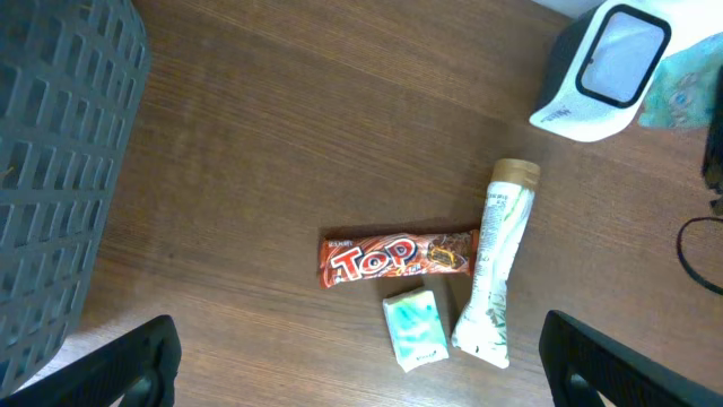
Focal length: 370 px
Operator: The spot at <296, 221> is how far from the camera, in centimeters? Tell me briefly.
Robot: The depth of the spot at <296, 221> is 39.2 cm.
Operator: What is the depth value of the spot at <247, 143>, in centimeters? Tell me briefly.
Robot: From the lens, the spot at <247, 143> is about 38.4 cm away.
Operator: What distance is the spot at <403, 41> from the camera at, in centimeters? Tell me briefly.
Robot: Seen from the camera, the spot at <403, 41> lies at a depth of 41.0 cm.
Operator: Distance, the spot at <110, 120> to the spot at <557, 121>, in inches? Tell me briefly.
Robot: The 3D distance between the spot at <110, 120> and the spot at <557, 121> comes to 17.6 in.
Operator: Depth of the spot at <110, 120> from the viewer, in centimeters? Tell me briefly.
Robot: The camera is separated from the spot at <110, 120> by 31.5 cm.
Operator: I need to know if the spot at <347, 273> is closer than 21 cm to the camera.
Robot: No.
